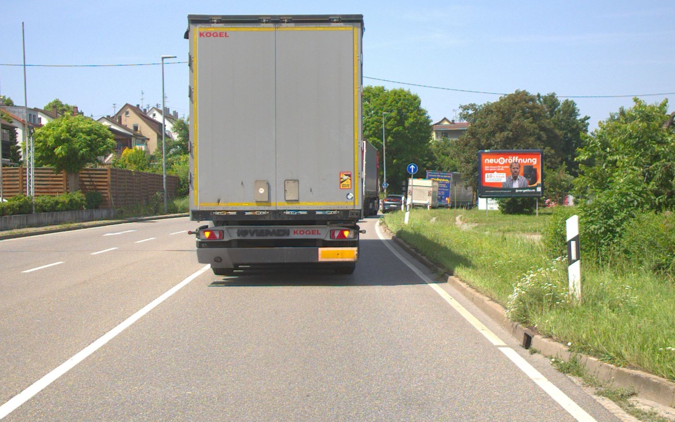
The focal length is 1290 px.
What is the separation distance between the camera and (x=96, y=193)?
51446 millimetres

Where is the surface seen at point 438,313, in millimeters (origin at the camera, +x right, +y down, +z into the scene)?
(1191, 1195, 15152)

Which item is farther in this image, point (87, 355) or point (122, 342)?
point (122, 342)

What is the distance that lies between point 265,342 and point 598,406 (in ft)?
14.0

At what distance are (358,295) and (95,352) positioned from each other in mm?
6804

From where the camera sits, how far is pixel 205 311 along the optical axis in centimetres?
1551

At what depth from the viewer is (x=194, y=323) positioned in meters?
14.1

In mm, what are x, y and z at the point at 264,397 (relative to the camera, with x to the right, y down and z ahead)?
(-528, 1347, 9358)

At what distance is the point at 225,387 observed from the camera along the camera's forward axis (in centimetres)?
976

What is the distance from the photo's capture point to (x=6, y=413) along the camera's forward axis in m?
8.49

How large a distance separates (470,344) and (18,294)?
772 centimetres

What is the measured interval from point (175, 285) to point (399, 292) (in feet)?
11.5

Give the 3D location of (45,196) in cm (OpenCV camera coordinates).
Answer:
(-1013, -48, 4465)

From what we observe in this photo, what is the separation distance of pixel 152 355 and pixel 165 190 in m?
54.6

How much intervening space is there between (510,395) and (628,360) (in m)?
1.12

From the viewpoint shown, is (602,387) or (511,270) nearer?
(602,387)

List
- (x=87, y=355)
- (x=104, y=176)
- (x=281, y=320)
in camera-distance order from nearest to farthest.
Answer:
(x=87, y=355), (x=281, y=320), (x=104, y=176)

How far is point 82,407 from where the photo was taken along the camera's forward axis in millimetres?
8864

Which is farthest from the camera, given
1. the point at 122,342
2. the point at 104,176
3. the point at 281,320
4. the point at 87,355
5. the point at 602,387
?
the point at 104,176

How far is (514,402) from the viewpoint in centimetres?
922

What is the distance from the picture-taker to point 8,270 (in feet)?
73.1

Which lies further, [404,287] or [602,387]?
[404,287]

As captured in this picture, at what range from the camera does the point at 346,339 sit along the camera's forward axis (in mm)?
12736
